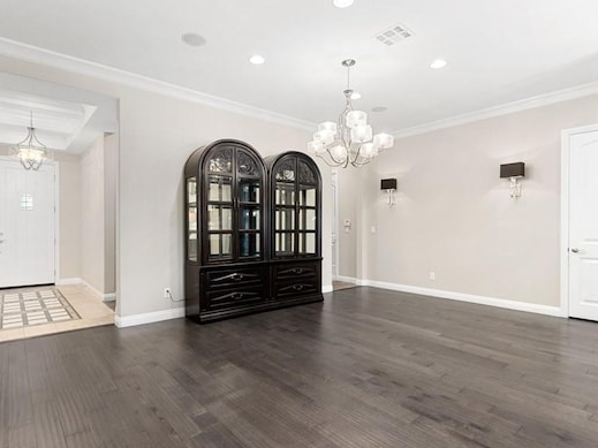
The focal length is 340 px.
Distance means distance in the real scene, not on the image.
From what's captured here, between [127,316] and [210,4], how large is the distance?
3.49 meters

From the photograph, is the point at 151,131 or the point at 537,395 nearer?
the point at 537,395

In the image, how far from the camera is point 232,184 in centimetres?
455

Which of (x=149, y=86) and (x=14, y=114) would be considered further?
(x=14, y=114)

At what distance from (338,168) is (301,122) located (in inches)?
72.4

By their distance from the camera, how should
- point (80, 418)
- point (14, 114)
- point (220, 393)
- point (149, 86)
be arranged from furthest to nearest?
point (14, 114)
point (149, 86)
point (220, 393)
point (80, 418)

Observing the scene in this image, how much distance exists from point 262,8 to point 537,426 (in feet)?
11.8

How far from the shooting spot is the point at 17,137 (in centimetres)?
619

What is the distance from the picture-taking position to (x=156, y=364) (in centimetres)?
292

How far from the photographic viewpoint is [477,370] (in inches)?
118

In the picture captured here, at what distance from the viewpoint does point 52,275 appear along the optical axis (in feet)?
22.6

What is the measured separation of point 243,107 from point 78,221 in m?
4.86

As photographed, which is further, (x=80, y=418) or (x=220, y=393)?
(x=220, y=393)

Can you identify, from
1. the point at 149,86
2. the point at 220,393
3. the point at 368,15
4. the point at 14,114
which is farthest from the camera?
the point at 14,114

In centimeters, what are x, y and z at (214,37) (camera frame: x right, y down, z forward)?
(-82, -180, 323)

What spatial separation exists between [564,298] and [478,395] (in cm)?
324

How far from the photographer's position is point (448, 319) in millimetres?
4612

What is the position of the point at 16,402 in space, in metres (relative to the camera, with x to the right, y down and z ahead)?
(-1.98, 1.25, 2.23)

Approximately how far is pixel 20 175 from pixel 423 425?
8.18 metres

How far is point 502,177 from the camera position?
5.30 meters

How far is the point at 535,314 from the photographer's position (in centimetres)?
495

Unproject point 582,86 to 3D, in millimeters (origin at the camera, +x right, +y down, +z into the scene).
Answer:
(3675, -1786, 4667)

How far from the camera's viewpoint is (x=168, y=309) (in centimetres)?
440
